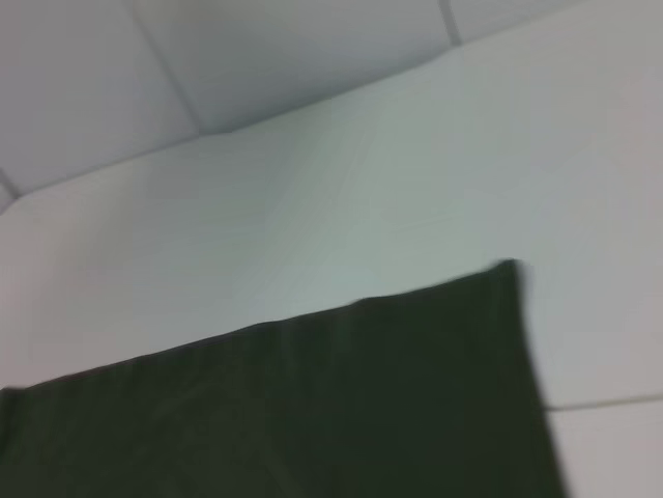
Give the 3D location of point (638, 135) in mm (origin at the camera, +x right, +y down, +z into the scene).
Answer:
(235, -91, 495)

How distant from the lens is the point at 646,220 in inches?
16.23

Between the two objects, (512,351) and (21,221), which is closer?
(512,351)

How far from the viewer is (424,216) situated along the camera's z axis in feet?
1.72

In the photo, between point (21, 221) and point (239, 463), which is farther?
point (21, 221)

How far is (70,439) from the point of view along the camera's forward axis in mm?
473

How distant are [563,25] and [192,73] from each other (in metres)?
0.48

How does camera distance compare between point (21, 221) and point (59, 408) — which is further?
point (21, 221)

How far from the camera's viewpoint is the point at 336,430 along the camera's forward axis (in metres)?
0.37

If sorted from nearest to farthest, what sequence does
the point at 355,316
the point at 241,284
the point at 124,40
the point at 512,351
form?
the point at 512,351 < the point at 355,316 < the point at 241,284 < the point at 124,40

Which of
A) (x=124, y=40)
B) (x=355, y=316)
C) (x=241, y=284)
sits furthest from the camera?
(x=124, y=40)

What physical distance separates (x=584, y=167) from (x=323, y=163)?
0.29 metres

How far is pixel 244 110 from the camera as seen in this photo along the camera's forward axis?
0.88m

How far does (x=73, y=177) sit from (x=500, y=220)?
0.77 meters

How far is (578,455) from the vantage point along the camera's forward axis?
30.0 centimetres

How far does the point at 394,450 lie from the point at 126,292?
1.277 ft

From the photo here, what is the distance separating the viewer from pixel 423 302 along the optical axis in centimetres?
43.4

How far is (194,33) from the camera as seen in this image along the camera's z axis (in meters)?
0.82

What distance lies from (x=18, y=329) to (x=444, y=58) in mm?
587

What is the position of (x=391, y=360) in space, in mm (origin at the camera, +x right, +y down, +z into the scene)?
(34, 69, 399)

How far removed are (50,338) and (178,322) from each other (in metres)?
0.17

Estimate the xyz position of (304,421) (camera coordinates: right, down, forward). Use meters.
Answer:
(-0.021, 0.105, 0.389)

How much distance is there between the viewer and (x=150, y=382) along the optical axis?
49.1 cm
